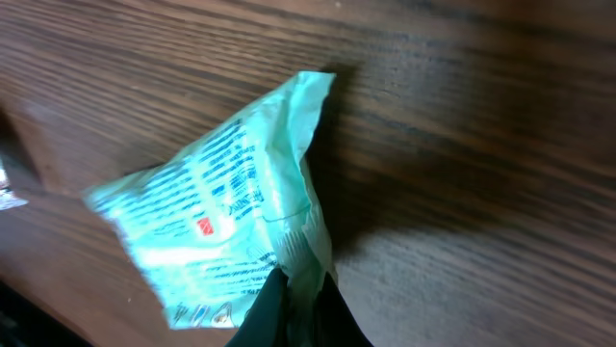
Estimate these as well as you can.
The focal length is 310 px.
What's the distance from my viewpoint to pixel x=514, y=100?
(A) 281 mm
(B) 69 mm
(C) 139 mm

B

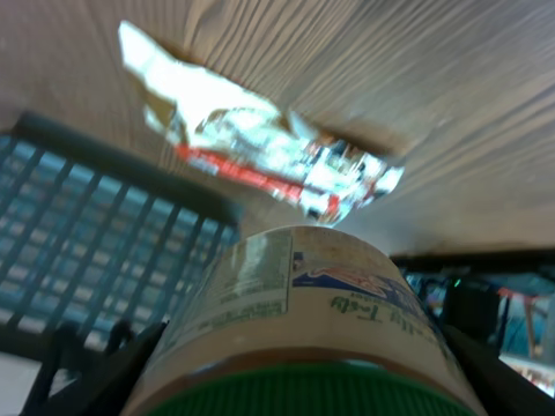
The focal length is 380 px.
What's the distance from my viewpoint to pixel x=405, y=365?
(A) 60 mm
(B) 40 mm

A

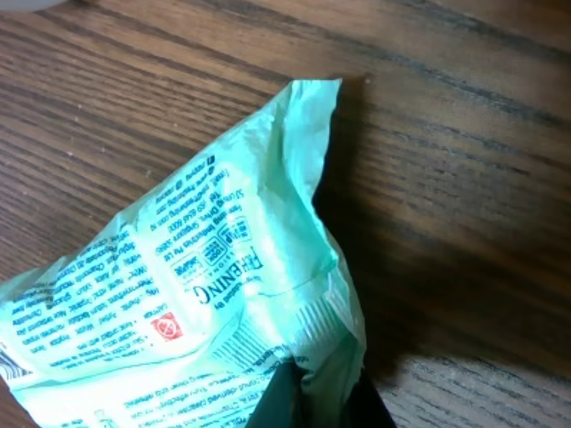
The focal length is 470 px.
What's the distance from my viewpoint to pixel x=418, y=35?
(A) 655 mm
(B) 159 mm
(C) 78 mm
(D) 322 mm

C

